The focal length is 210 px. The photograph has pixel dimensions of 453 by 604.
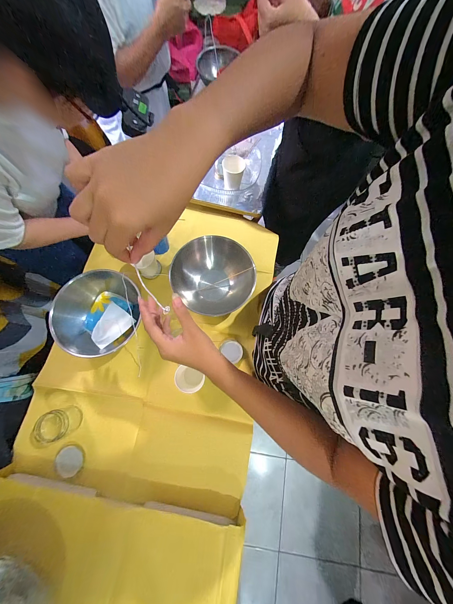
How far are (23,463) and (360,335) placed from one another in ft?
2.685

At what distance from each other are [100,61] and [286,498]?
173.5 cm

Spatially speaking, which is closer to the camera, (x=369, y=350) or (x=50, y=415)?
(x=369, y=350)

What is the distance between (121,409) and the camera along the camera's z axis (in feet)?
1.896

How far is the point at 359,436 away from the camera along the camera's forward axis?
178mm

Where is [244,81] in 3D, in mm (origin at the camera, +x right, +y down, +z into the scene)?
(17, -211, 203)

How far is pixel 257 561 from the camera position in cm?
100.8

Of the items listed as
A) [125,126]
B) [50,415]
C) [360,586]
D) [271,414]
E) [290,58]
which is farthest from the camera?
[360,586]

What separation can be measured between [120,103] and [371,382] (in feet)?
1.956

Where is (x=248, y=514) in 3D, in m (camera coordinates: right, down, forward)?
(0.110, 1.081, 1.076)

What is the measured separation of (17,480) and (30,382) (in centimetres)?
71.1

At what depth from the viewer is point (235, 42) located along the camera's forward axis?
3.608ft

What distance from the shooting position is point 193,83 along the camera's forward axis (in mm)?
1035

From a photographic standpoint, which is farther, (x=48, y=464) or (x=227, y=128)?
(x=48, y=464)

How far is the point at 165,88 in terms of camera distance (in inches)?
31.43

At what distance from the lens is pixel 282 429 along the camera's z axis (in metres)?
0.296

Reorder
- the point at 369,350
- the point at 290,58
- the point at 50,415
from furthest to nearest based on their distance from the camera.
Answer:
1. the point at 50,415
2. the point at 290,58
3. the point at 369,350

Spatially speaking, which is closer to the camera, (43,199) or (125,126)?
(125,126)

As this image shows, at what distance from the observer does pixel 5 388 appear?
958 mm

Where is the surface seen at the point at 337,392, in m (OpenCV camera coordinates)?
(0.099, 0.081, 0.190)

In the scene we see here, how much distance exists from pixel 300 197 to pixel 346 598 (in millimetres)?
1785

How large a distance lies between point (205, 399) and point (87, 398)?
1.053 ft

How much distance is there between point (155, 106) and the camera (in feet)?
2.755
